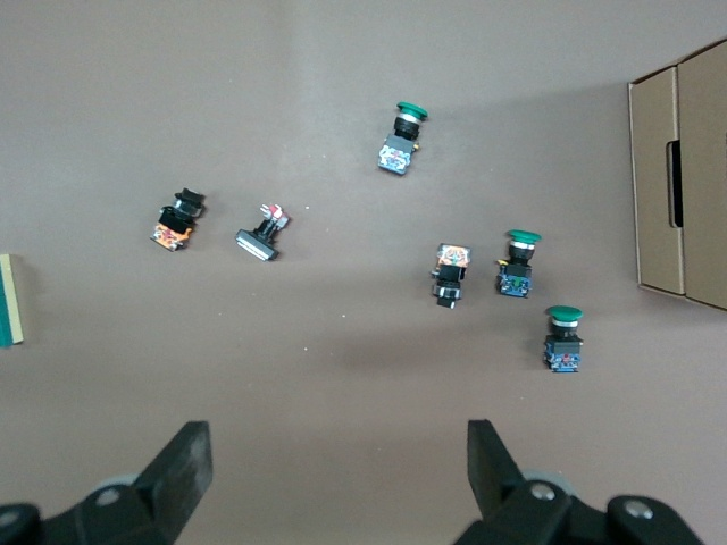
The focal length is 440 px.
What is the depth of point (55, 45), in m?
0.538
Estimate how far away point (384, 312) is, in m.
0.566
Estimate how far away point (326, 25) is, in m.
0.518
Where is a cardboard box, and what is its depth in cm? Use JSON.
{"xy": [677, 102], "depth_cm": 43.2}
